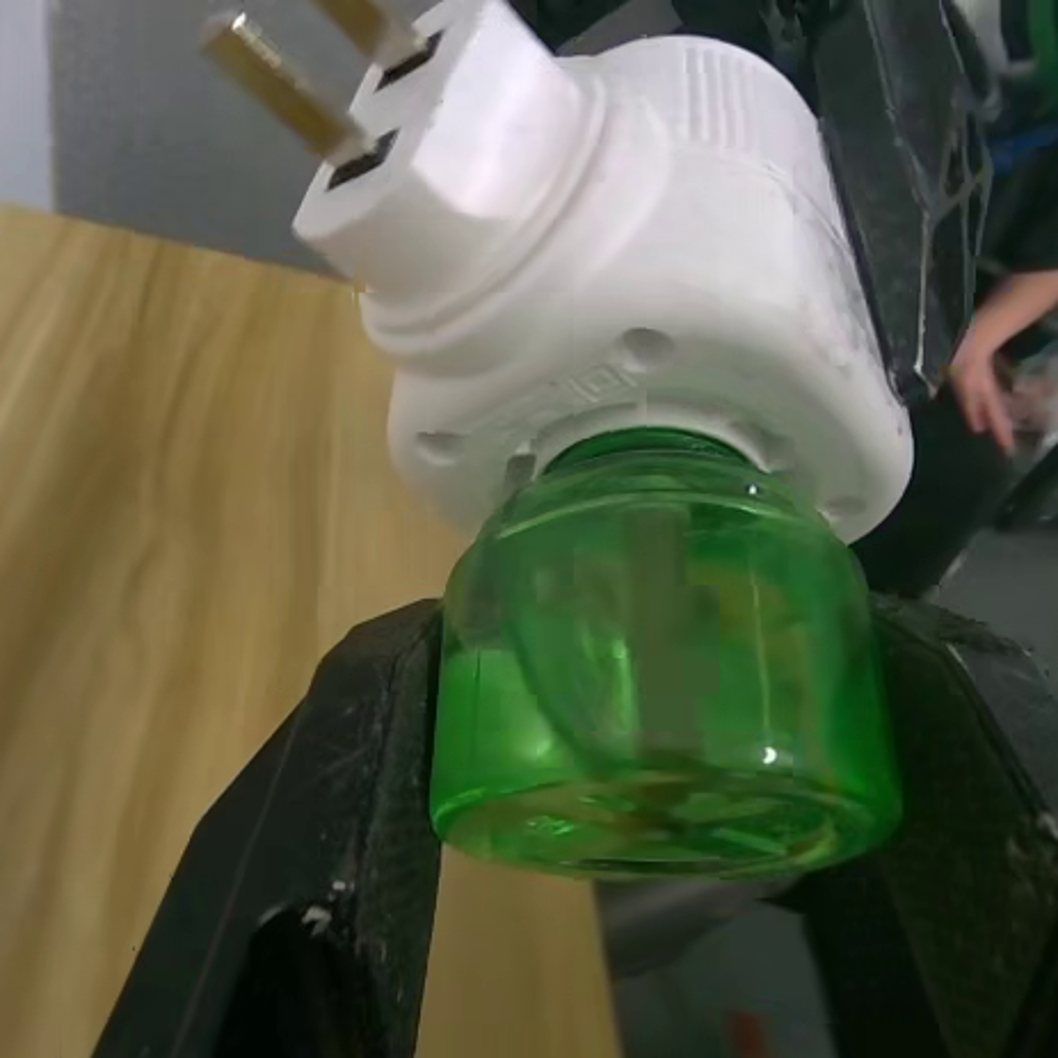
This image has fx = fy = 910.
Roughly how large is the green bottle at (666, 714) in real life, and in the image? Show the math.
Real size ≈ 4.3 cm
Opposite edges: (666, 430), (666, 876)
Size in the image = 876 − 430 = 446 px
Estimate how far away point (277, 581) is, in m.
0.376
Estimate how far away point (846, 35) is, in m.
0.104
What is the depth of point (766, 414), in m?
0.092
